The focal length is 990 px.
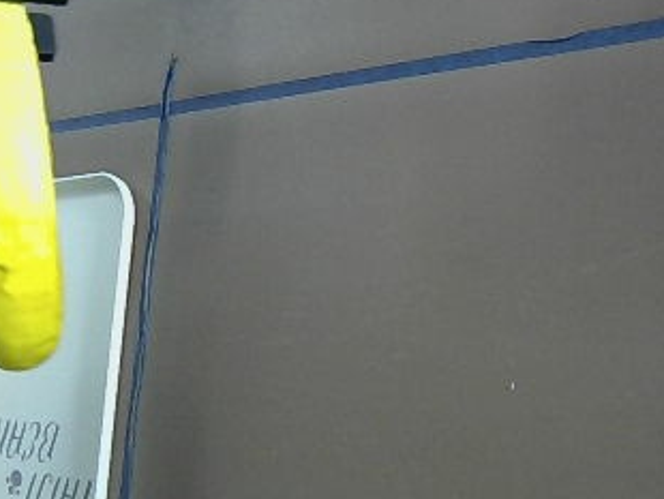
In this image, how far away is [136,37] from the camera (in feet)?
2.44

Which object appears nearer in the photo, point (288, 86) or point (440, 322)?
point (440, 322)

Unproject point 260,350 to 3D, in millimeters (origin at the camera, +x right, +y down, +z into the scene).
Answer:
(-45, 63, 619)

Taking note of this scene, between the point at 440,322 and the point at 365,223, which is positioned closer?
the point at 440,322

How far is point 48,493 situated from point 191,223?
0.23 m

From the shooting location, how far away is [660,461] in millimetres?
455

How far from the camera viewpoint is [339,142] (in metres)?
0.61

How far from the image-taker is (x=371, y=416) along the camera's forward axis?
0.56 m

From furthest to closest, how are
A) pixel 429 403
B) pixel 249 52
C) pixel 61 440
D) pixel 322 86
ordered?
pixel 61 440
pixel 249 52
pixel 322 86
pixel 429 403

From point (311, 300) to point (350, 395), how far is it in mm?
65

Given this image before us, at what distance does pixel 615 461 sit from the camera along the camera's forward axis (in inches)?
18.43

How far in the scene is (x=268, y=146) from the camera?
2.111ft

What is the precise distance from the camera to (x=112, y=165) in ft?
2.42

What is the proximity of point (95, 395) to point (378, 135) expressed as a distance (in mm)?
282

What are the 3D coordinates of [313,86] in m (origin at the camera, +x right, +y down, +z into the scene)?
(-0.011, -0.103, 0.629)

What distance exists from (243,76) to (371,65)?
0.11m

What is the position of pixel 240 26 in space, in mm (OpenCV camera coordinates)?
(-62, -151, 679)

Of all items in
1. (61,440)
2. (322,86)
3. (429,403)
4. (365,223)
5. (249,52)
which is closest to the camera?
(429,403)

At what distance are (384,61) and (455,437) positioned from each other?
0.749ft

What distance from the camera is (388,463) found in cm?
54.8

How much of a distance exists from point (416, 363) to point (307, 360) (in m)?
0.08

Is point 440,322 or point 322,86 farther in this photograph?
point 322,86

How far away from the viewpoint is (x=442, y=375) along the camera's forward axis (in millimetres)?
536
